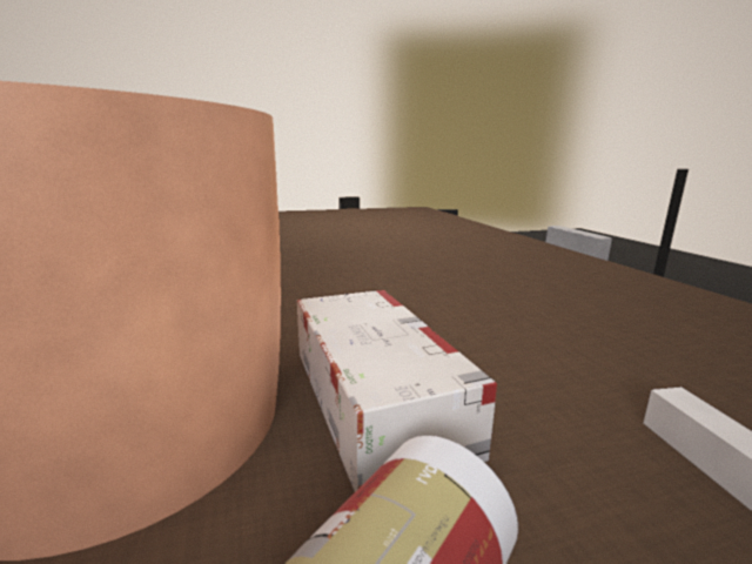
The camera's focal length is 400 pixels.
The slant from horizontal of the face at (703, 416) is 1 deg.
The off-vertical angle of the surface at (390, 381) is 90 deg.
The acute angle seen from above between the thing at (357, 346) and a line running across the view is 70 deg.
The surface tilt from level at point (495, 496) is 47 deg.
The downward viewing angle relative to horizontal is 18 deg.
